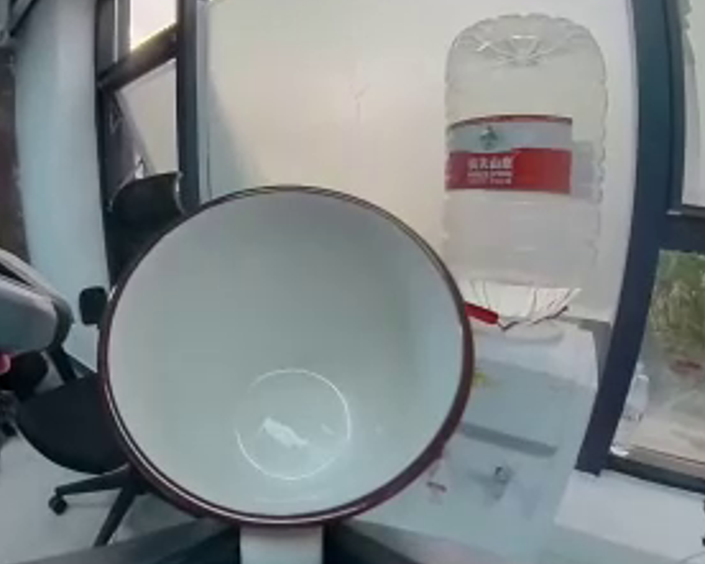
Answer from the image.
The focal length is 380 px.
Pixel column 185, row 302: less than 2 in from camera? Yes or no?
No
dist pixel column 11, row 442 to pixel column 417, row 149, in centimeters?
About 222.7 cm
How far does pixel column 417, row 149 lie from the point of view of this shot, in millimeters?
About 1215 mm
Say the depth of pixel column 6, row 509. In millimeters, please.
About 978 mm
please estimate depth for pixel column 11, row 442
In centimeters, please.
About 135.8 cm
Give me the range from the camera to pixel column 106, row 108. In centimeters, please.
About 208.2 cm
